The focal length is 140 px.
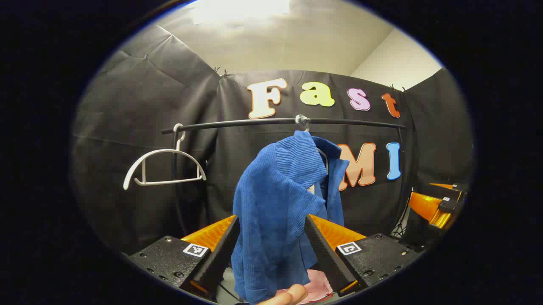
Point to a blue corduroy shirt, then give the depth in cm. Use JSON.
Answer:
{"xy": [275, 199], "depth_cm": 21.9}

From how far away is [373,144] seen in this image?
67.0 centimetres

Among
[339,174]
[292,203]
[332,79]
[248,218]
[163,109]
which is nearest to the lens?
[248,218]

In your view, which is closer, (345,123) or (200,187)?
(345,123)

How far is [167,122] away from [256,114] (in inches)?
19.06

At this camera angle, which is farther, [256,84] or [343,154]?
[256,84]

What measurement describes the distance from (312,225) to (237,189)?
5.04 inches

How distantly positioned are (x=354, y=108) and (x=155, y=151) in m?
1.02

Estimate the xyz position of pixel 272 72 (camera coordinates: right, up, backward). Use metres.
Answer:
(0.005, 0.654, -0.794)

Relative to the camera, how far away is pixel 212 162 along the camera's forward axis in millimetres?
721

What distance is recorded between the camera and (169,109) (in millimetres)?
425

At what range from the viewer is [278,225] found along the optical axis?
0.22 meters

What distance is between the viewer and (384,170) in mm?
659

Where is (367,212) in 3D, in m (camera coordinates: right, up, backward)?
(0.618, -0.430, -0.633)

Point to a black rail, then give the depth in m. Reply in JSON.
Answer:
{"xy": [254, 123], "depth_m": 0.338}

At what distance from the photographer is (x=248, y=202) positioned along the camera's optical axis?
0.19 metres

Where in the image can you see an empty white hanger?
[163, 167]

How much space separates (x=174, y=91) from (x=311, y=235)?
0.72m

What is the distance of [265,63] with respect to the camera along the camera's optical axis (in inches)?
59.19

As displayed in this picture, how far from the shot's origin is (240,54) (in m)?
1.28
